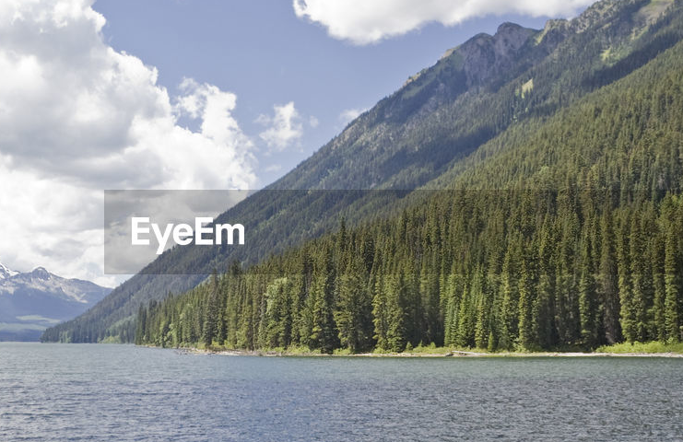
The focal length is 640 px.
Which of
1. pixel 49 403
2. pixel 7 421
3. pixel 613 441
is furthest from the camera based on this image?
pixel 49 403

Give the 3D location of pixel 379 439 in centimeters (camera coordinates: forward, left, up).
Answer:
(3413, -190, -1166)

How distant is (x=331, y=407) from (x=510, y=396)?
15.4 metres

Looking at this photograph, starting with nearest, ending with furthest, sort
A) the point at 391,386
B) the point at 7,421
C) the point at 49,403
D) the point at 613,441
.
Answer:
1. the point at 613,441
2. the point at 7,421
3. the point at 49,403
4. the point at 391,386

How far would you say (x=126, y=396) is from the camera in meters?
57.6

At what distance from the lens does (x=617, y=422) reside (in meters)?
39.4

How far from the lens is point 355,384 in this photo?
6556 centimetres

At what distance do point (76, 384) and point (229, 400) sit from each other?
27.1m

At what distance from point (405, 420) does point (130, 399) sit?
2715cm

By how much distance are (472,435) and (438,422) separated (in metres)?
4.49

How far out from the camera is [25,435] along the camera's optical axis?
117 ft

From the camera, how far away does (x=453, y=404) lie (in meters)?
48.3

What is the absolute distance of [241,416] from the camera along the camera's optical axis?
44.0m

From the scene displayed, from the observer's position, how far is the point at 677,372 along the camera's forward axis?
73477mm

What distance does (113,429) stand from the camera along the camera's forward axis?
38.2 meters

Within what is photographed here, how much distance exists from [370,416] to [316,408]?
6340 millimetres

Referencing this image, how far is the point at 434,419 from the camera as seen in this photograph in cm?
4102

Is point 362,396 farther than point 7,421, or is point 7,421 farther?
point 362,396

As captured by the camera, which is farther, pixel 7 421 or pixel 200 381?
pixel 200 381

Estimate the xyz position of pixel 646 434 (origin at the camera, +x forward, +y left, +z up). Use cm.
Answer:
(3550, -1598, -1138)

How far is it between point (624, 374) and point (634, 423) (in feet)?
121

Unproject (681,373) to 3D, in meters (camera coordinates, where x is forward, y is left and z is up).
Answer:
(72.20, -36.01, -16.49)
